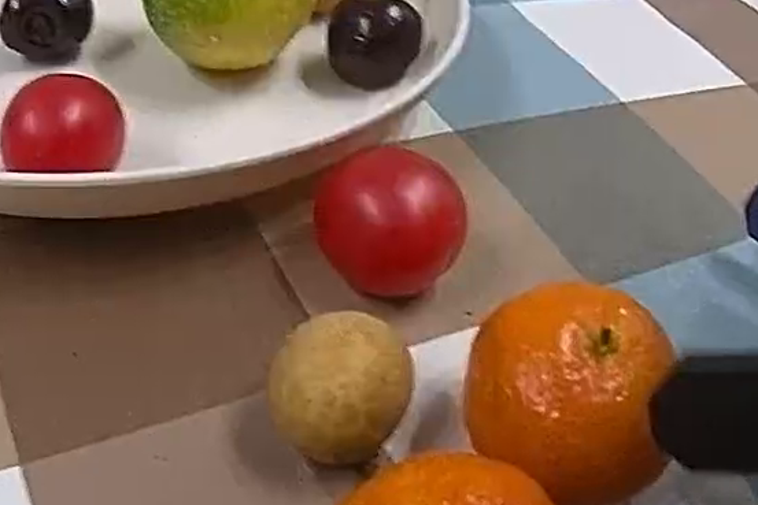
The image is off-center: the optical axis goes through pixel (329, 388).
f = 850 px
(1) Hey, could you tell me where the brown longan sits relative to the gripper camera? Give me x, y, z in cm, with the axes defined as x forward, y right, z up.
Solution: [13.8, 0.5, -1.0]
